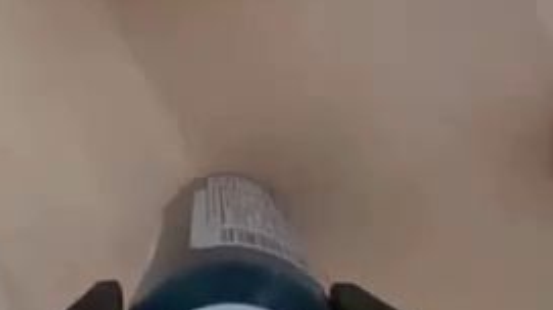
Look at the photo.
Query: Camera-to-point (403, 168) range (centimetres)? Answer in JSON.
Result: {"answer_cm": 18.1}
Query: Quick one: depth of point (505, 41) (centimetres)? Answer in JSON.
Result: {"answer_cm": 17.9}
Query: Tell me the distance from the camera to point (521, 145). In centimetres, please. Answer in JSON.
Result: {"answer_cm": 18.2}
Query: Quick one: depth of point (454, 188) (centimetres)? Answer in JSON.
Result: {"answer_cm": 18.2}
Query: How much distance separates the camera from point (417, 58) (centimetres)? Answer in JSON.
Result: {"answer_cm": 17.9}
Query: What is the distance between point (319, 54) and point (547, 237), measured point to point (centimetres)? Answer in JSON.
Result: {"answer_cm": 7.7}
